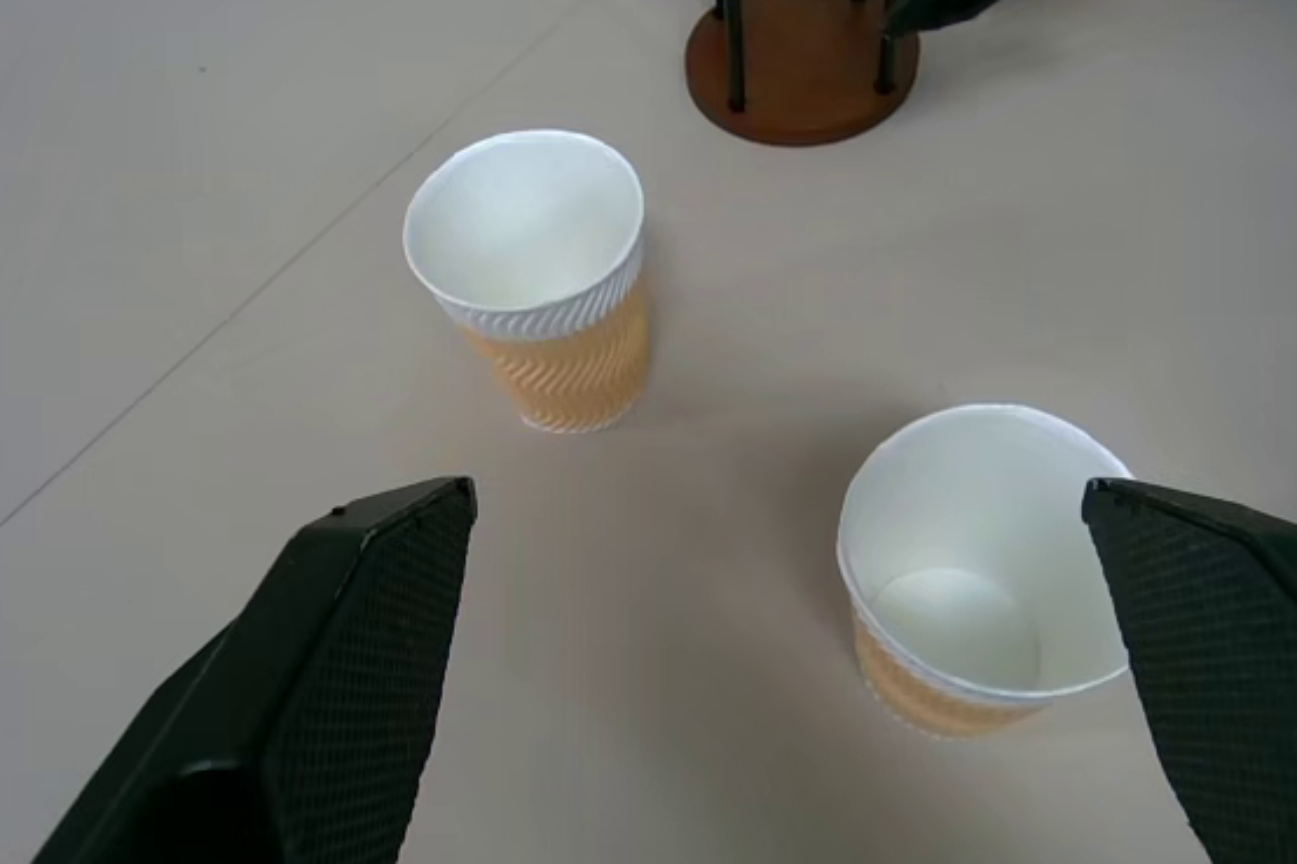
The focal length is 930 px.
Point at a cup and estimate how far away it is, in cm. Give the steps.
Location: (525, 228)
Edges: (519, 132), (532, 424)
Span in pixels = sqrt((532 - 519)^2 + (424 - 132)^2) = 292 px
Physical span ≈ 9.6 cm
Depth = focal length * physical span / span in pixels = 930 * 9.6 / 292 = 30.6 cm
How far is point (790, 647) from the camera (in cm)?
29.8
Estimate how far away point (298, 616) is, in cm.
6.8
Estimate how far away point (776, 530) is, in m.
0.32
